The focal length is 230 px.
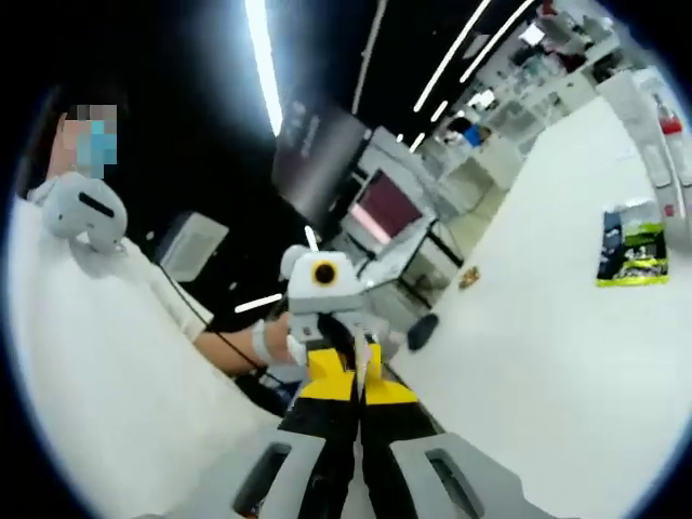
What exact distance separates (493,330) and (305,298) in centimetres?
28.7

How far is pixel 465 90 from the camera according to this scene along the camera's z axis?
349.9cm

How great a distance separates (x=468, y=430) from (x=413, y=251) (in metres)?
0.507

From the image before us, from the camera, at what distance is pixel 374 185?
0.750m

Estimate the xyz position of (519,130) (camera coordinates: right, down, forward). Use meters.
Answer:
(1.289, -1.136, 1.261)

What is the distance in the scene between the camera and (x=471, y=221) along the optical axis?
9.584 feet

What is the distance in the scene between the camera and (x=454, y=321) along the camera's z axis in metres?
0.430

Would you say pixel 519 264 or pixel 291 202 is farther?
pixel 291 202

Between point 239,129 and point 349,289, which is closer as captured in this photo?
point 349,289

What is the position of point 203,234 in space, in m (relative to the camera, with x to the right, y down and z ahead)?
(-1.787, -0.412, 2.146)

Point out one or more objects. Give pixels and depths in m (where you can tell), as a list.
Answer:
- bottles (670, 124)
- monitor (378, 204): 0.814 m
- sachet (631, 248)

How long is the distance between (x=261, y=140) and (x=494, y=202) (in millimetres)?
3051

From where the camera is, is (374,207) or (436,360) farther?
(374,207)

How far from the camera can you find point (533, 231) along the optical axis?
1.236 ft

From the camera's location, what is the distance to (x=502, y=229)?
0.513m

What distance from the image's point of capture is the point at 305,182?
33.54 inches

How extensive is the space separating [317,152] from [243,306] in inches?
185.82

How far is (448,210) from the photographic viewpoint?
368.9cm
